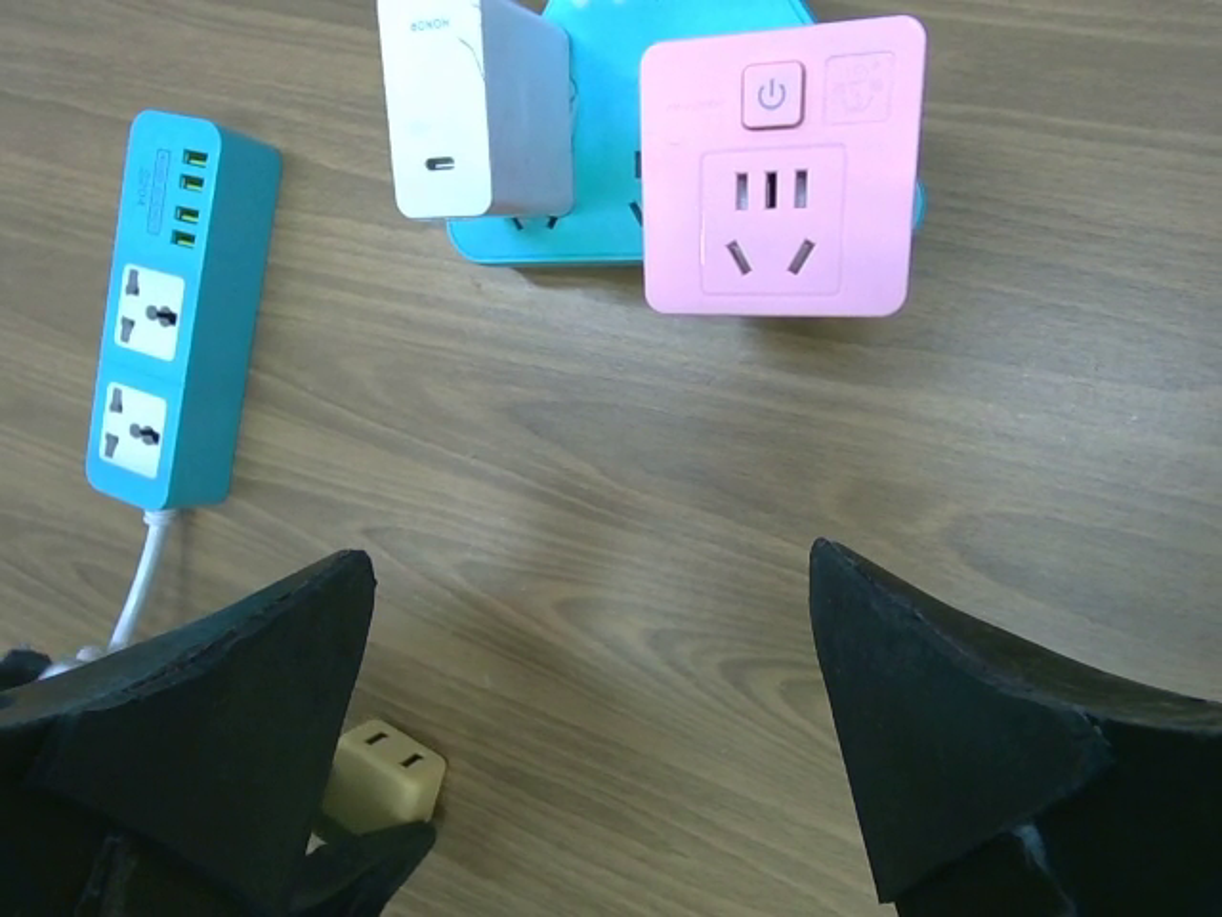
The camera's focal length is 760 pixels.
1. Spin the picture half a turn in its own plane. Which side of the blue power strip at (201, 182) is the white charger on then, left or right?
Left.
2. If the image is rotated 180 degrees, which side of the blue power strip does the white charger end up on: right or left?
Left.
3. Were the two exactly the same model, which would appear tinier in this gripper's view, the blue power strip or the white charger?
The blue power strip.
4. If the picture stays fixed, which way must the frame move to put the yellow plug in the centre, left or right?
Left.
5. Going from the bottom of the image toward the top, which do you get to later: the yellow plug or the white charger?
The white charger.
